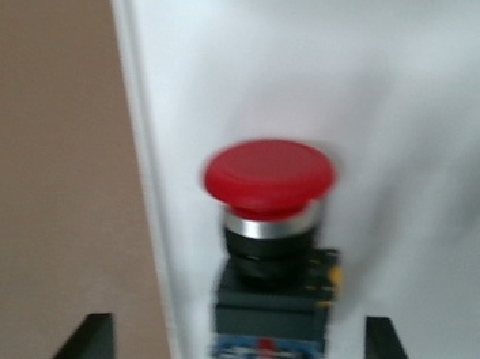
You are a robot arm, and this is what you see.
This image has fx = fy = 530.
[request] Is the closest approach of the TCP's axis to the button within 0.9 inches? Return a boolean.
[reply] False
